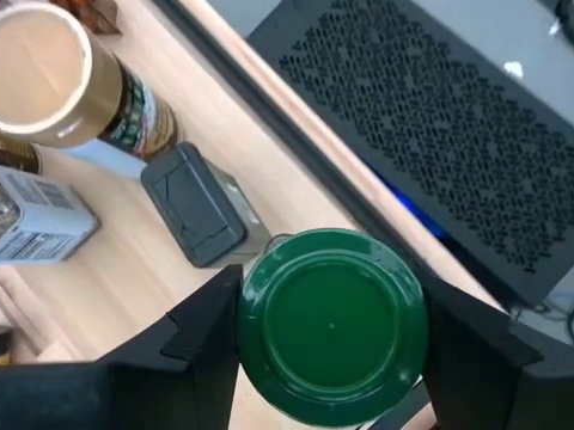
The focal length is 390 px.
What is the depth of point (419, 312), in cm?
8.8
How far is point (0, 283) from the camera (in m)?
0.432
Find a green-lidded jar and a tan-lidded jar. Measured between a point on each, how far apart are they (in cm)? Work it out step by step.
Green-lidded jar: at (331, 309), depth ≈ 8.7 cm
Tan-lidded jar: at (55, 91), depth ≈ 16.2 cm
Difference in the image plane ≈ 13.1 cm
Depth difference = 16.2 - 8.7 = 7.5 cm
Straight-line distance = √(difference in the image plane² + depth difference²) = √(13.1² + 7.5²) = 15.1 cm
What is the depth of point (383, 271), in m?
0.087
